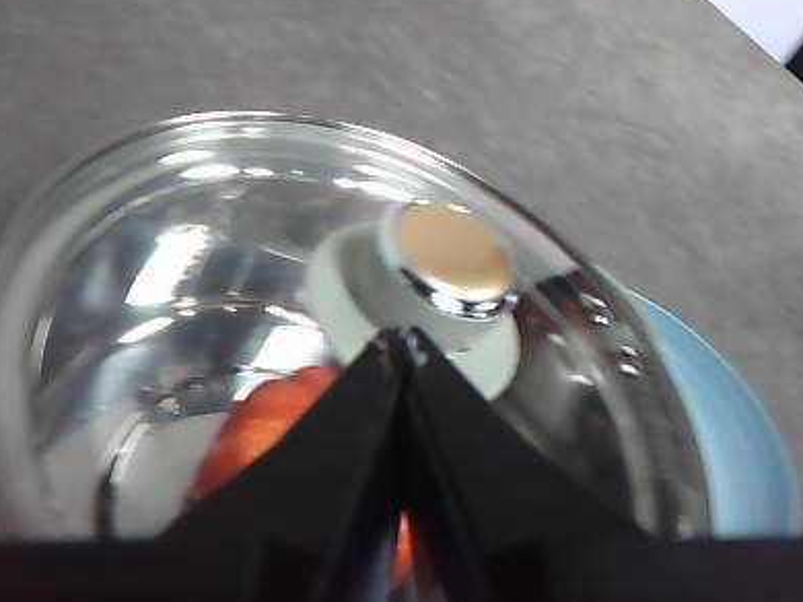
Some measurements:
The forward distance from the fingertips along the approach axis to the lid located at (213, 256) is 22 cm.
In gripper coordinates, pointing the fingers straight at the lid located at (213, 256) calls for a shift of 7 cm left and 9 cm down.
